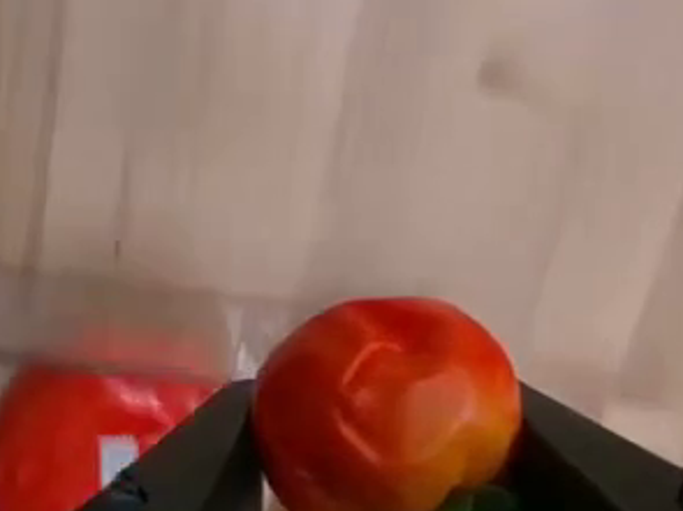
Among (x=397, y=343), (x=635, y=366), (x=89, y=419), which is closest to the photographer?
(x=397, y=343)

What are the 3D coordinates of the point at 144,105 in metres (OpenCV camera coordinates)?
(-0.065, -0.049, 0.248)

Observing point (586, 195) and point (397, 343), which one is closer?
point (397, 343)

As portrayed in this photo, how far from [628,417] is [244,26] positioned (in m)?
0.23

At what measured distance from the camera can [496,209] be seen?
286mm

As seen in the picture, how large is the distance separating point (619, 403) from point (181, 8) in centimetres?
23.5

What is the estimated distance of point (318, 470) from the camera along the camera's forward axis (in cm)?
8.6

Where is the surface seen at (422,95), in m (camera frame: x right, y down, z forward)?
(0.028, -0.055, 0.267)

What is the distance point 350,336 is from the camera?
0.293ft

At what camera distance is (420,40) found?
0.26m

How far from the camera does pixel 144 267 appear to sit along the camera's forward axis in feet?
0.87

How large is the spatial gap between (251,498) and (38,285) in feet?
0.65

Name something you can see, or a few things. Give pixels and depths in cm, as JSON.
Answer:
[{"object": "red tomato", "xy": [385, 410], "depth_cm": 8.5}]

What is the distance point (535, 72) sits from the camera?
27.4 centimetres

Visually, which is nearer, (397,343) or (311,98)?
(397,343)

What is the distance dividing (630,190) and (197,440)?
0.25 meters

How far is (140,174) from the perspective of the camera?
25.5 cm

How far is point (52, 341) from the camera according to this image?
0.27 meters
